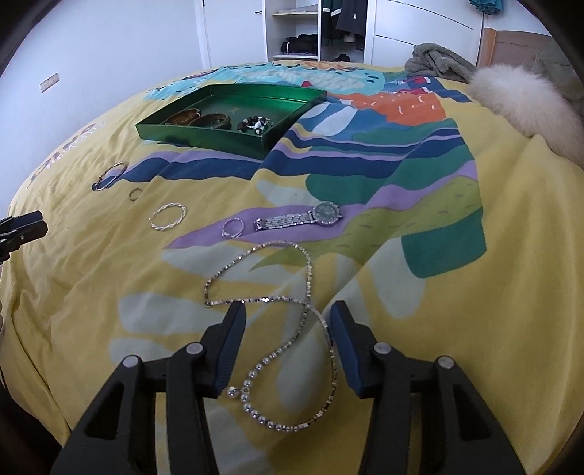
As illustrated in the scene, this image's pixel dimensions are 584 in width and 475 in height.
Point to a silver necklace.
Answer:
[309,270]

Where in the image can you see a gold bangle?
(110,175)

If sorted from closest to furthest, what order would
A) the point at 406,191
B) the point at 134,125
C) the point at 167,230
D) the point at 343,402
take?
1. the point at 343,402
2. the point at 406,191
3. the point at 167,230
4. the point at 134,125

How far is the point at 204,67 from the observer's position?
1.86 metres

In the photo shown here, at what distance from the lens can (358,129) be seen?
0.27 m

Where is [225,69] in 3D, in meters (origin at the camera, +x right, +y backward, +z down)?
(-0.272, -0.705, -0.752)

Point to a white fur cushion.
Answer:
[526, 99]

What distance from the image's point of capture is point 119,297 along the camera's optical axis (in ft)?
0.47

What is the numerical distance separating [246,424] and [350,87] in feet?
2.01

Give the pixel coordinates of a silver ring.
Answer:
(233,227)

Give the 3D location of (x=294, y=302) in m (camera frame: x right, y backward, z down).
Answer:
(0.003, -0.133, 0.034)

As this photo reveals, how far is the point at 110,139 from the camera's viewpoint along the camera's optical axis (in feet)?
1.20

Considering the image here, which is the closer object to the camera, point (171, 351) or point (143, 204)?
point (171, 351)

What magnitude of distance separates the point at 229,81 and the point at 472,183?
690mm

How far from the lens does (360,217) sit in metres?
0.16

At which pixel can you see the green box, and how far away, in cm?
(204, 137), 26.1 cm

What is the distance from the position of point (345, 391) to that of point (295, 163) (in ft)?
0.69

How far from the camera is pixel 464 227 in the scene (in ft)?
0.35

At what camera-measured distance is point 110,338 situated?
0.409ft

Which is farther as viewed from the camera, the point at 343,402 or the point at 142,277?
the point at 142,277

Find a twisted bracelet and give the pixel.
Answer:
[168,216]

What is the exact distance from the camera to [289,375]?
106 millimetres

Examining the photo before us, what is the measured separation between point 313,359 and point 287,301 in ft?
0.13
